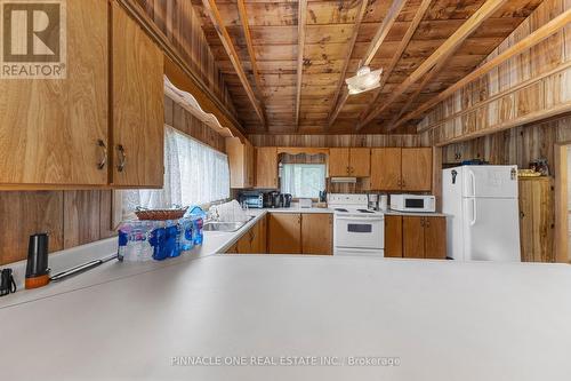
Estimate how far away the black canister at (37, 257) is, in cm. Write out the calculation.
Opposite edges: (37, 232), (37, 287)
Physical span ≈ 20.2 cm
Span in the image = 287 - 232 = 55 px
Focal length ≈ 220 px
Distance from the camera = focal length · physical span / span in the image = 220 · 20.2 / 55 = 80.8 cm
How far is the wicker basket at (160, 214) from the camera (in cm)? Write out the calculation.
Opposite edges: (135, 215), (184, 214)
Physical span ≈ 29.2 cm
Span in the image = √((184 - 135)² + (215 - 214)²) = 49 px
Distance from the camera = focal length · physical span / span in the image = 220 · 29.2 / 49 = 131.1 cm
